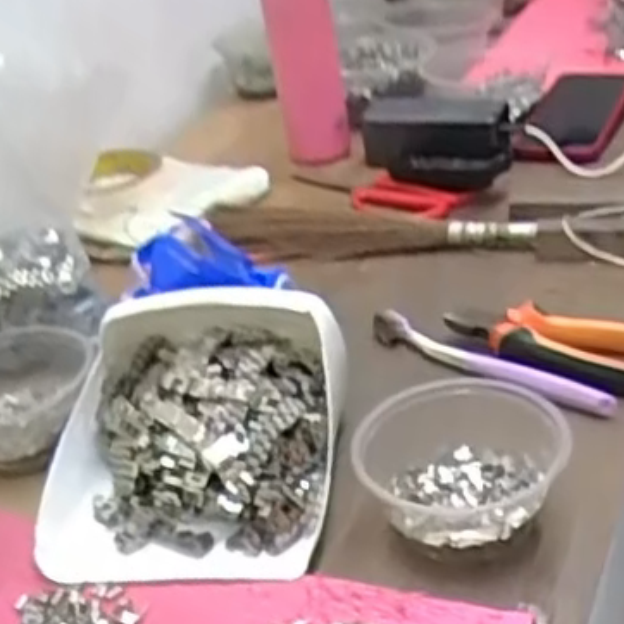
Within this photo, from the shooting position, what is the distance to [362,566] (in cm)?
51.3

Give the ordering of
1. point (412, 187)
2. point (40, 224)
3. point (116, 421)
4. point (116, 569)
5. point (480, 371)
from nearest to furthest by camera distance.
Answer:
point (116, 569)
point (116, 421)
point (480, 371)
point (40, 224)
point (412, 187)

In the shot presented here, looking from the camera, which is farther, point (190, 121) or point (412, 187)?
point (190, 121)

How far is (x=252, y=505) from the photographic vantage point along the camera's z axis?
0.521 metres

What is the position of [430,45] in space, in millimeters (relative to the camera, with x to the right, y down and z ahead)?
(124, -278, 1077)

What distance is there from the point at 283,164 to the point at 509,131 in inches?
8.67

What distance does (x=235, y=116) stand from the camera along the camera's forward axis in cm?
111.6

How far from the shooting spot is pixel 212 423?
1.776 feet

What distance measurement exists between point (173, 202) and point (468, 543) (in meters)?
0.511

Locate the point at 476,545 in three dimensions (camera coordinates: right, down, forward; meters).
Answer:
(0.080, 0.114, 0.483)

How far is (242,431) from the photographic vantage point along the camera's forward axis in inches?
21.02

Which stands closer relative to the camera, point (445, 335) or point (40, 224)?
point (445, 335)

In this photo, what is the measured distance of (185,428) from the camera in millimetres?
546

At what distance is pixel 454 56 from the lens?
1076mm

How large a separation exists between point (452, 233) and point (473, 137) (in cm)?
20.9

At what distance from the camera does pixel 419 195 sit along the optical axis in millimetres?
867

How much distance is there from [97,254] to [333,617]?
1.555ft

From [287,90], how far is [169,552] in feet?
1.844

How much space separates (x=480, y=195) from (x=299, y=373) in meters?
0.335

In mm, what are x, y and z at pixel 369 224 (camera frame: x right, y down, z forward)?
(45, -68, 797)

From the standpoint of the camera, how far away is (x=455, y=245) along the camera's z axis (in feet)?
2.587

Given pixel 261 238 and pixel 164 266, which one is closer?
pixel 164 266

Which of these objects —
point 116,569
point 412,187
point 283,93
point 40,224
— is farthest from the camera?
point 283,93
